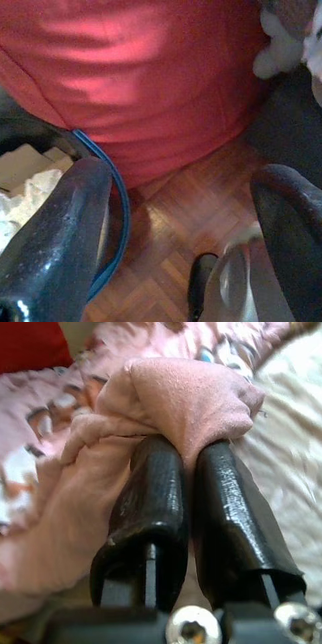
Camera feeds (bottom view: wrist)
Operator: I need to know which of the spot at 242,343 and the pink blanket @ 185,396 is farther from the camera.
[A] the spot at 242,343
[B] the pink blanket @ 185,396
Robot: A
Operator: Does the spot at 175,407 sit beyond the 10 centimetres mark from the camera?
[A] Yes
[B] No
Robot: B
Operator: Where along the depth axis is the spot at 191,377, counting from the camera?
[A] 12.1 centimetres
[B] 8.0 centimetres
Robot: B
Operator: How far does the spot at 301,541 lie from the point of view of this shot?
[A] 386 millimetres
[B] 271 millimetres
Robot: B
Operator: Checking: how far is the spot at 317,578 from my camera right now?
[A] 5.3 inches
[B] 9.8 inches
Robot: B
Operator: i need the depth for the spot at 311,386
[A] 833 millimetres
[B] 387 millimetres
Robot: B
